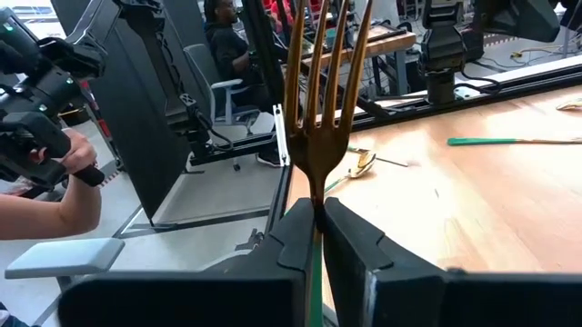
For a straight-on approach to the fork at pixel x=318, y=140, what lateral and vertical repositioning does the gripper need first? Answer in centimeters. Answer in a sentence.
In the wrist camera view, aligning the jaws with the fork at pixel x=318, y=140 takes a move of 0.1 centimetres left and 2.7 centimetres up.
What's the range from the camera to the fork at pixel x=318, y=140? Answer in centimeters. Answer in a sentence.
The distance from the camera to the fork at pixel x=318, y=140 comes out to 10.4 centimetres.
